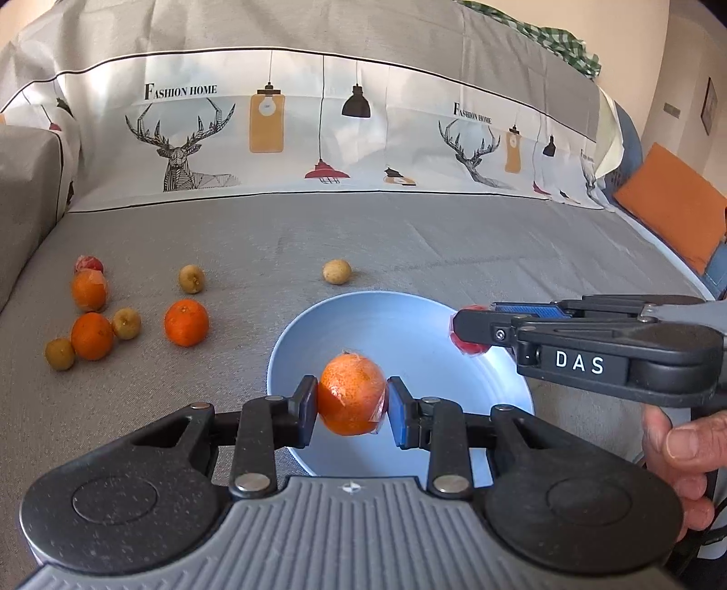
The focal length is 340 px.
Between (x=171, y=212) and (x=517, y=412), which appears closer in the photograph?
(x=517, y=412)

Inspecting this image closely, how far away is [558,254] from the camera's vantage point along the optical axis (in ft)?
1.693

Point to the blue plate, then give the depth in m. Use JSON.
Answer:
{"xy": [409, 317], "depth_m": 0.304}

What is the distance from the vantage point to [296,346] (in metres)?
0.248

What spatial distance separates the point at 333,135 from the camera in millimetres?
570

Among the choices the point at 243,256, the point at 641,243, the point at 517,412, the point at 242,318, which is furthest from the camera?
the point at 641,243

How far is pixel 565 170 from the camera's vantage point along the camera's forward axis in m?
0.854

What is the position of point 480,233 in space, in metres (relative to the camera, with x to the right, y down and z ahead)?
(0.198, -0.111, 0.505)

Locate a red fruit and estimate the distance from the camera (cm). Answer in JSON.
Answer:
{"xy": [89, 263], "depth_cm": 25.7}

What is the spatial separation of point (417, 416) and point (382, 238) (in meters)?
0.350

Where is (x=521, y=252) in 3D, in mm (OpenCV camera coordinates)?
(262, -80, 488)

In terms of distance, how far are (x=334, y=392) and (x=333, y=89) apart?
0.578 meters

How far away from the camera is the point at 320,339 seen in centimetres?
26.6

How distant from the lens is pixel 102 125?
1.241 feet

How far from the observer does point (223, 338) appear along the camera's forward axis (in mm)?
265

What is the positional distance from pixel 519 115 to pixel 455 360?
76.2 cm

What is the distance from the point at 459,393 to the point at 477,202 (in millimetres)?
467

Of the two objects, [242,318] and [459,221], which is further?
[459,221]

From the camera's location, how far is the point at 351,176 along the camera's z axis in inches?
22.65
